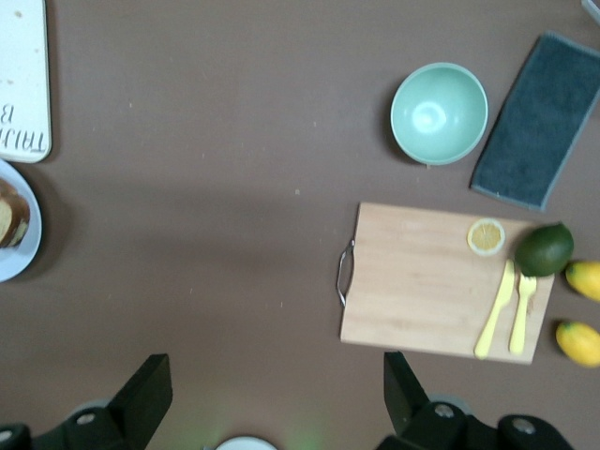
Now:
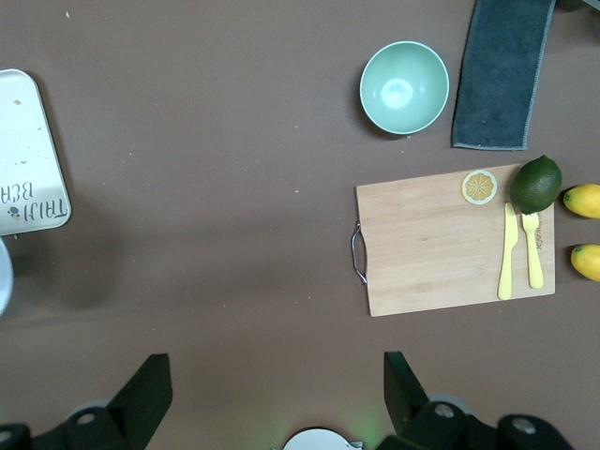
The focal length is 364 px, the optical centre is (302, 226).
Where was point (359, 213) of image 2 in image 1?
[356, 231]
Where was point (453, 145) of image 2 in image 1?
[471, 186]
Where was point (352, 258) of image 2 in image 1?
[337, 275]
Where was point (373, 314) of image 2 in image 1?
[343, 338]
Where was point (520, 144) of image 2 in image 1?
[539, 204]
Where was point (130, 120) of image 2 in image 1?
[139, 69]
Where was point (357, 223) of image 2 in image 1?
[351, 241]
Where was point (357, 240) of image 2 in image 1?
[347, 258]
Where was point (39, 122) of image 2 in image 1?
[38, 43]
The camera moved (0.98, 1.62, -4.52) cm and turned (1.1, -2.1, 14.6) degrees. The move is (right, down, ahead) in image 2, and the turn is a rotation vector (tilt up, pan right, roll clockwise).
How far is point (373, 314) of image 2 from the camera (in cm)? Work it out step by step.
Match in image 1: (343, 338)
Lens distortion: small
Without the rotation = (343, 338) rotated by (-1.1, 2.1, -14.6) degrees = (385, 330)
Shift in y = 330 − 314 = 16 px
Pixels from centre = 330 − 226 = 104 px
Depth = (focal length × move down − pixels from centre × move ahead) ÷ shift = (364 × 1.62 − 104 × (-4.52)) ÷ 16 = (589.68 − (-470.08)) ÷ 16 = 1059.76 ÷ 16 = 66.2 cm
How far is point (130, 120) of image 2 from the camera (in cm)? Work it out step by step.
Match in image 1: (139, 69)
Lens distortion: small
Without the rotation = (139, 69) rotated by (-1.1, 2.1, -14.6) degrees = (123, 123)
Shift in x = 123 − 130 = -7 px, too small to triangulate
Depth ≈ 60.9 cm
